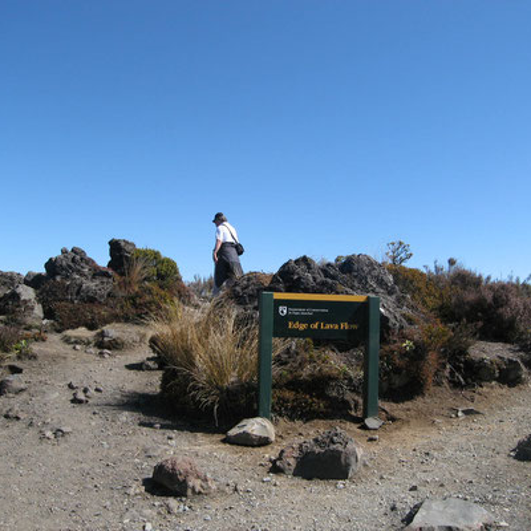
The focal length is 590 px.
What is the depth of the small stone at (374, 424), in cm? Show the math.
Opposite edges: (363, 423), (383, 423)
Real span ≈ 23.2 cm
Span in the image = 383 - 363 = 20 px
Depth = focal length × real span / span in the image = 590 × 23.2 / 20 = 684.4 cm
